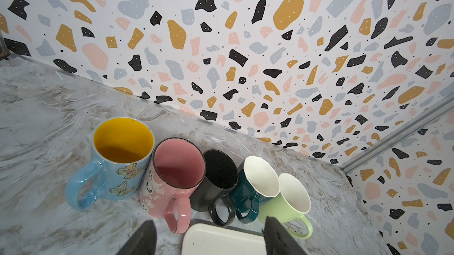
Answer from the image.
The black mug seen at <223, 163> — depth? Looks like 37.1 centimeters.
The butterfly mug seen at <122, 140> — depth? Looks like 30.5 centimeters.
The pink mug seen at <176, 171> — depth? Looks like 34.9 centimeters.
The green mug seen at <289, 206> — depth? Looks like 34.6 centimeters.
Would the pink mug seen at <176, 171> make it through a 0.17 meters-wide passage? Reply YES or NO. YES
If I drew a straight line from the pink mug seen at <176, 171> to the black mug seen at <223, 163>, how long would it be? ~9.8 centimeters
